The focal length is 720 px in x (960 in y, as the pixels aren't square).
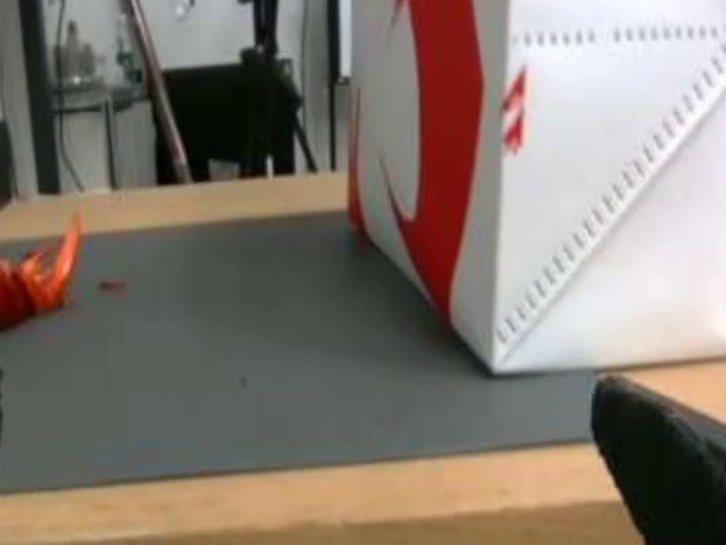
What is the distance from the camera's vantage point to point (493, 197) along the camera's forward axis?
0.28 m

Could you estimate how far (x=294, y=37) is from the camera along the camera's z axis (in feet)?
8.77

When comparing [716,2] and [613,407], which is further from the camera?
[716,2]

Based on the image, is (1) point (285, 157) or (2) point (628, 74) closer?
(2) point (628, 74)

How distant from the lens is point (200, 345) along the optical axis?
0.33 meters

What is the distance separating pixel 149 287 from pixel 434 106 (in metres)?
0.20

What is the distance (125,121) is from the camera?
6.930 ft

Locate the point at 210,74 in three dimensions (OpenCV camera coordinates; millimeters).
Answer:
(-594, -575, 2737)

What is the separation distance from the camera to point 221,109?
2.75 m

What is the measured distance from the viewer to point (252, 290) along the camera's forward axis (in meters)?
0.42

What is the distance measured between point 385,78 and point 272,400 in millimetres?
159

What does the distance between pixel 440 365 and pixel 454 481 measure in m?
0.09

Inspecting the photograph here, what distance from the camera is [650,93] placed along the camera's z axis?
0.29 m

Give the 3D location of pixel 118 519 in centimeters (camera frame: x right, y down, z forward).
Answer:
(-7.4, 5.6, 20.2)

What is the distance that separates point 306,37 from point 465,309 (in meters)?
2.46

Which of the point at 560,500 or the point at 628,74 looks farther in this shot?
the point at 628,74

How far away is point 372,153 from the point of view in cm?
42.1
